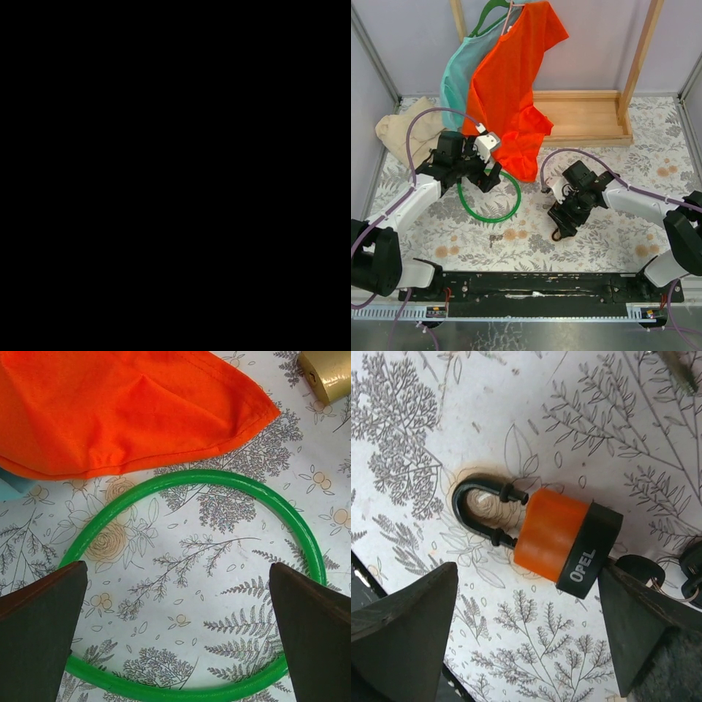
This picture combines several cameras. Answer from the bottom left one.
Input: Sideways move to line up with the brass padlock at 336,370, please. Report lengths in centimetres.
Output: right by 12.2 cm
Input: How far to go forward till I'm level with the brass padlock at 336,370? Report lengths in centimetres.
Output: 17.2 cm
